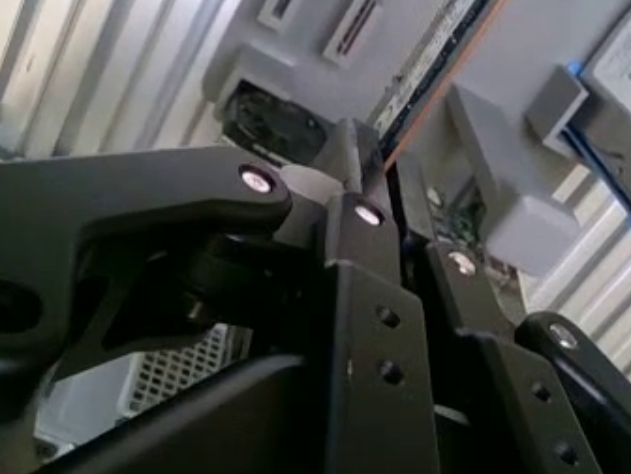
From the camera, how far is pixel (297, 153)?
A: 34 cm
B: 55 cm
A
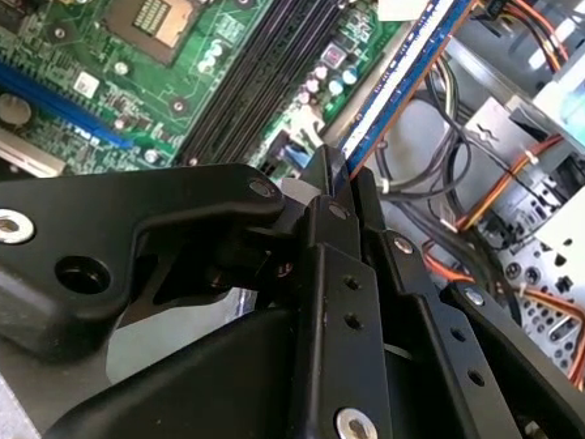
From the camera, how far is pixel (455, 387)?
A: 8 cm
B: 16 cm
A
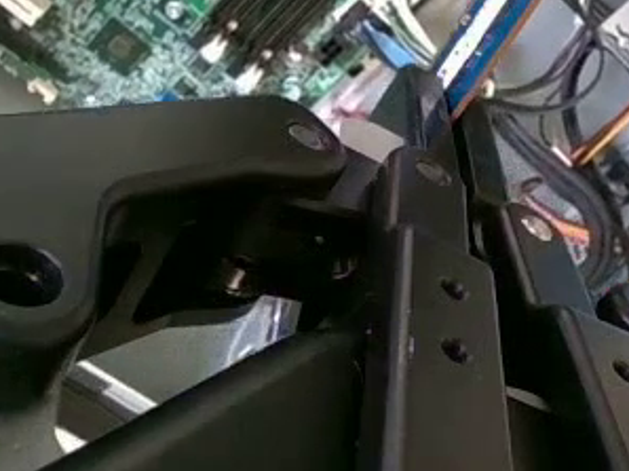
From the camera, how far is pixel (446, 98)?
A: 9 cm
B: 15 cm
B
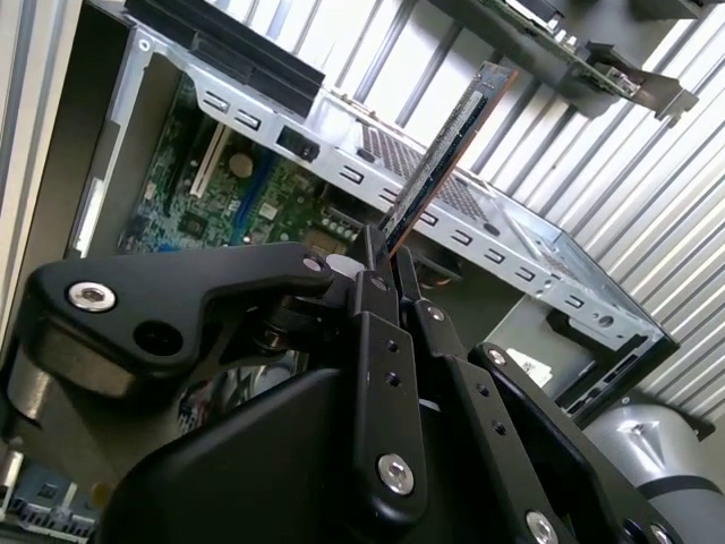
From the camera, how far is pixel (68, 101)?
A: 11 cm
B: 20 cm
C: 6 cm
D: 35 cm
B
